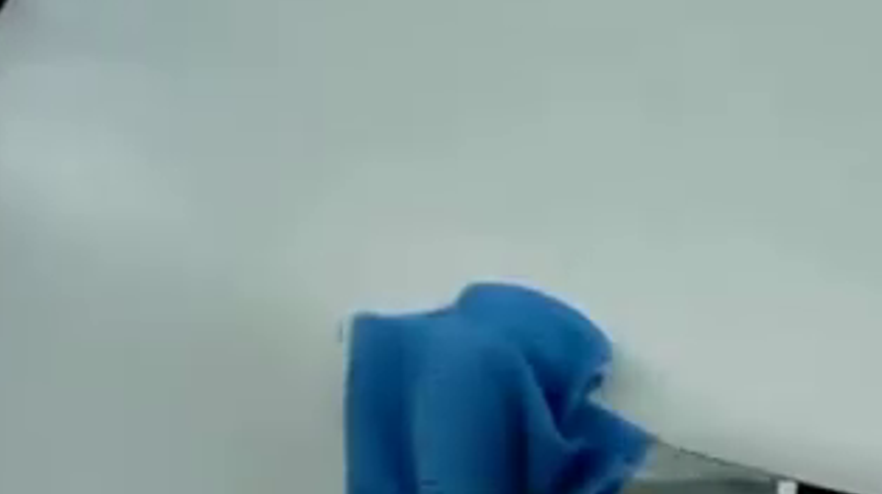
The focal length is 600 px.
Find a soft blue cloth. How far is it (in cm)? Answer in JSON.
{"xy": [481, 436], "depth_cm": 10.2}
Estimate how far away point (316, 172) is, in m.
0.187
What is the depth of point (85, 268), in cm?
23.0
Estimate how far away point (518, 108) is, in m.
0.164
